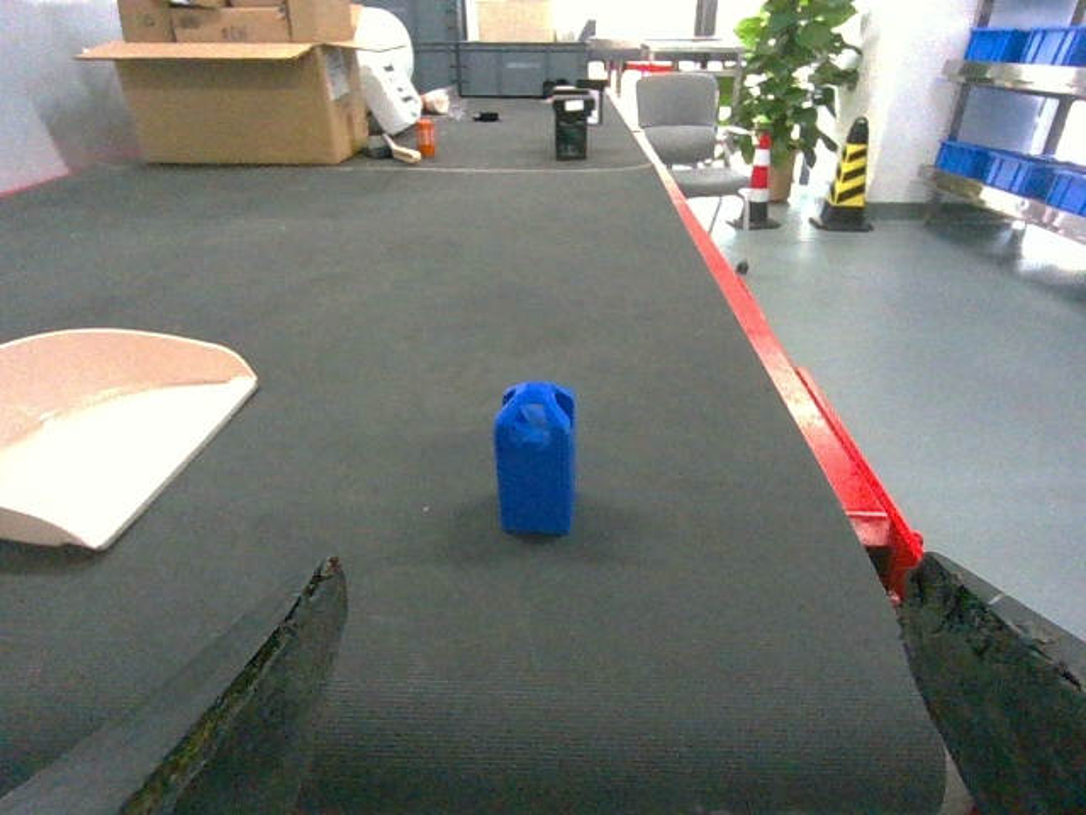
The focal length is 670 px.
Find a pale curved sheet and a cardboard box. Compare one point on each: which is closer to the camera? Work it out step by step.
Pale curved sheet: at (107, 408), depth ~ 57.3 cm
Cardboard box: at (206, 29), depth ~ 144.6 cm
Depths: 57.3 < 144.6
Closer to the camera: pale curved sheet
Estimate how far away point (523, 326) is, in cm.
74.6
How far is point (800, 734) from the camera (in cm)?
32.4
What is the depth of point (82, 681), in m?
0.34
